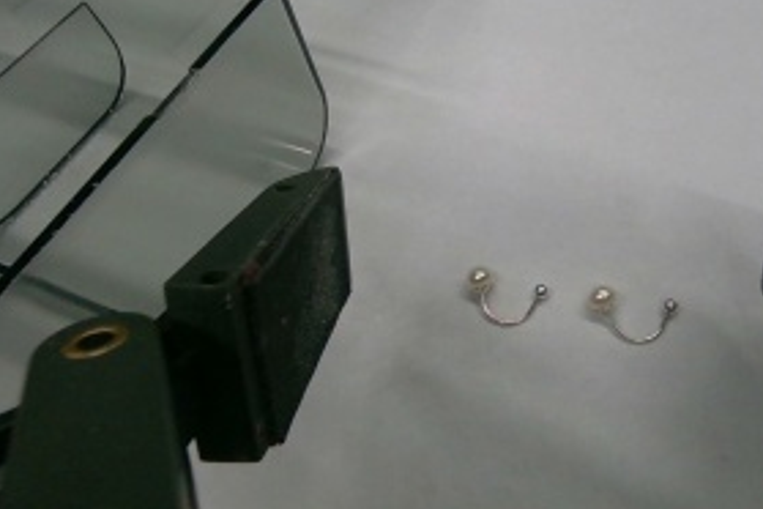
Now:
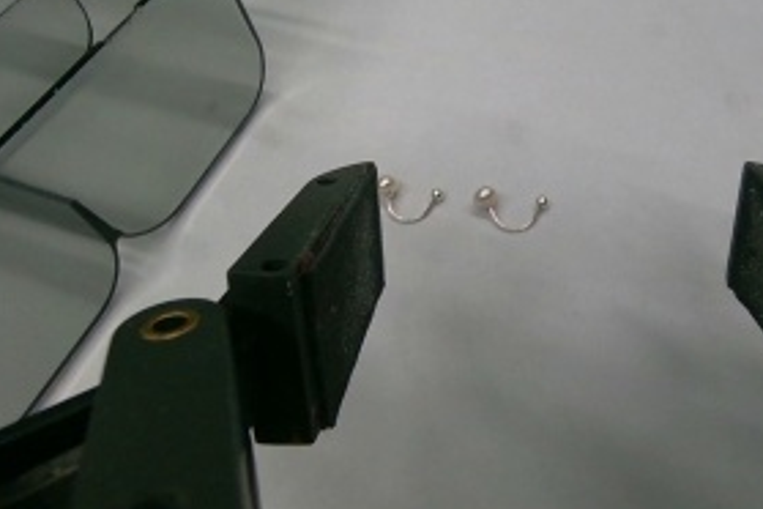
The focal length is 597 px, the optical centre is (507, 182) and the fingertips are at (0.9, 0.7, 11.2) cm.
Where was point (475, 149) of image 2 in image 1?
[583, 232]
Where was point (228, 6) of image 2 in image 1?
[292, 52]
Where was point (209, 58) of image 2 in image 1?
[269, 111]
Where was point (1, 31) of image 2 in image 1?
[27, 67]
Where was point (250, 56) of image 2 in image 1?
[312, 106]
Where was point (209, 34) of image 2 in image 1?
[271, 89]
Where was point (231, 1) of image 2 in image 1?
[297, 49]
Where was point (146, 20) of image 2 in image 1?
[210, 75]
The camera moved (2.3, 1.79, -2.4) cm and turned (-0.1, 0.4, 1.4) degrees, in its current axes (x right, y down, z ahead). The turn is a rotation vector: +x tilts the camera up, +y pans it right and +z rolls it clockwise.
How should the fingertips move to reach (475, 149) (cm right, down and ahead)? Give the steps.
In image 1: (583, 232)
Lens distortion: small
Without the rotation = (583, 232) rotated by (0.1, -0.4, -1.4) degrees = (580, 229)
Shift in x = 580 − 475 = 105 px
Pixels from centre = 580 − 507 = 73 px
Depth = (focal length × move right − pixels from centre × move ahead) / shift = (597 × 2.3 − 73 × (-2.4)) / 105 = (1373.1 − (-175.2)) / 105 = 1548.3 / 105 = 14.7 cm
Right of the camera = (x − centre x) × depth / focal length = (475 − 507) × 14.7 / 597 = -0.8 cm
Down from the camera = (y − centre y) × depth / focal length = (149 − 182) × 14.7 / 597 = -0.8 cm
From the fingertips = (right, down, depth) − fingertips = (-0.8, -0.8, 14.7) − (0.9, 0.7, 11.2) = (-1.7, -1.5, 3.5) cm
Would closing now pinch that exact spot? no
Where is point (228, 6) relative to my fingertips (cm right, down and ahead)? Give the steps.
In image 1: (292, 52)
Lens distortion: small
Without the rotation = (292, 52) rotated by (0.1, -0.4, -1.4) degrees = (284, 56)
Shift in x = 284 − 228 = 56 px
Pixels from centre = 284 − 507 = -223 px
Depth = (focal length × move right − pixels from centre × move ahead) / shift = (597 × 2.3 − (-223) × (-2.4)) / 56 = (1373.1 − 535.2) / 56 = 837.9 / 56 = 15.0 cm
Right of the camera = (x − centre x) × depth / focal length = (228 − 507) × 15.0 / 597 = -7.0 cm
Down from the camera = (y − centre y) × depth / focal length = (6 − 182) × 15.0 / 597 = -4.4 cm
From the fingertips = (right, down, depth) − fingertips = (-7.0, -4.4, 15.0) − (0.9, 0.7, 11.2) = (-7.9, -5.1, 3.8) cm
Would closing now pinch that exact spot? no
